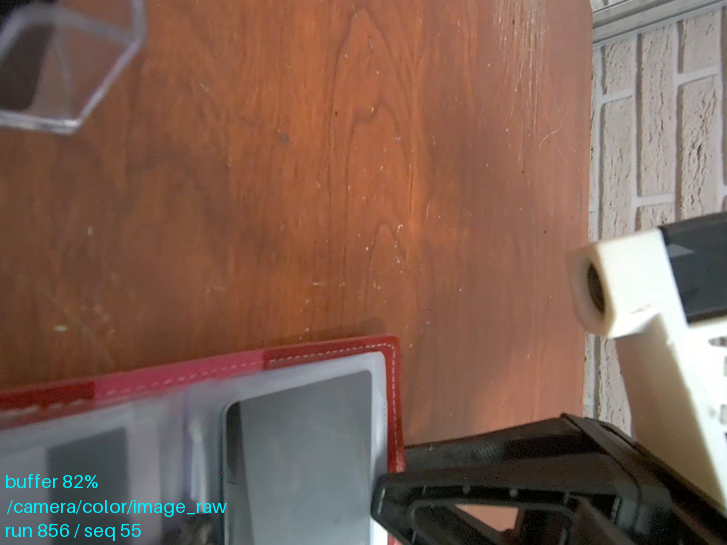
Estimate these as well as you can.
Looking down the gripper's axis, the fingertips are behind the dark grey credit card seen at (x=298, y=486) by 1.8 cm.
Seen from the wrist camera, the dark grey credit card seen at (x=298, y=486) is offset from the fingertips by 2.6 cm to the left.
